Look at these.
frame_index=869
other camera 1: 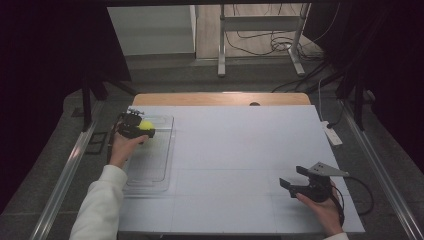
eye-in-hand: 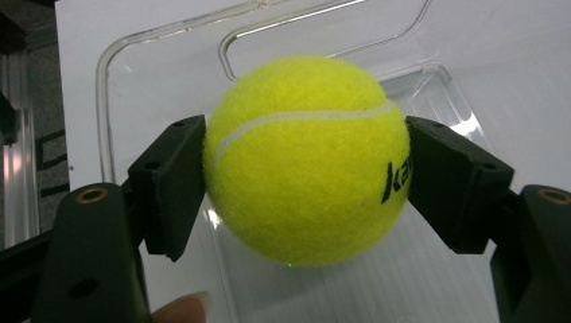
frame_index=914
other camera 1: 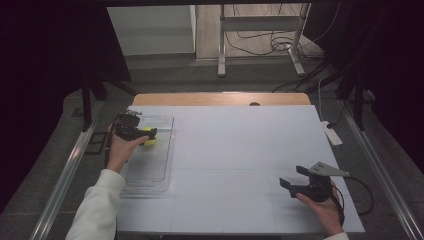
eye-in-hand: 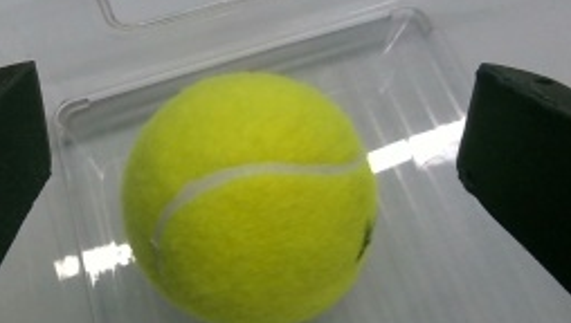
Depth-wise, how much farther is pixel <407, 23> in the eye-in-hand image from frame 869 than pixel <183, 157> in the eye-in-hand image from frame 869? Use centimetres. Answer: roughly 9.3 centimeters
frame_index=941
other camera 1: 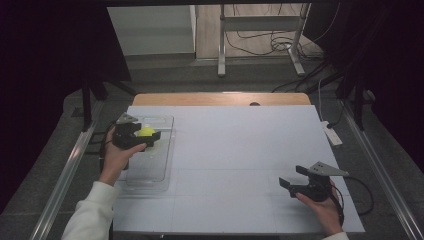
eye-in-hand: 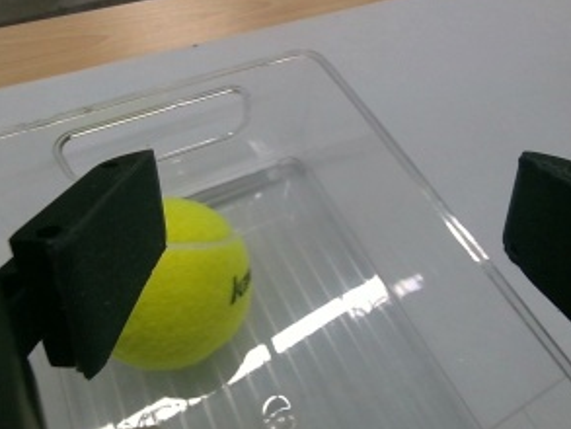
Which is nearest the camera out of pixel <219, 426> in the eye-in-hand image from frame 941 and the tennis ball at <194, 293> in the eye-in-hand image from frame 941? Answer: the tennis ball at <194, 293> in the eye-in-hand image from frame 941
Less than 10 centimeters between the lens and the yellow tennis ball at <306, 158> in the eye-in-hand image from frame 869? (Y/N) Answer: Y
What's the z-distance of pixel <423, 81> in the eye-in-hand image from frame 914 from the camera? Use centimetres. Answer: roughly 18.7 centimeters
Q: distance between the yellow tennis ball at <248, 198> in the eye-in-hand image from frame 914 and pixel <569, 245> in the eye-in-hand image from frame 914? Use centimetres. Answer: roughly 5.5 centimeters
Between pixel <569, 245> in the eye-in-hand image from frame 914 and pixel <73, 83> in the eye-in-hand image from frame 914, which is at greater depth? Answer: pixel <73, 83> in the eye-in-hand image from frame 914
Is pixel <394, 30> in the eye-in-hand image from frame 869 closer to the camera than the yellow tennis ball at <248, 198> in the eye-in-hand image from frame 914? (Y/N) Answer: N
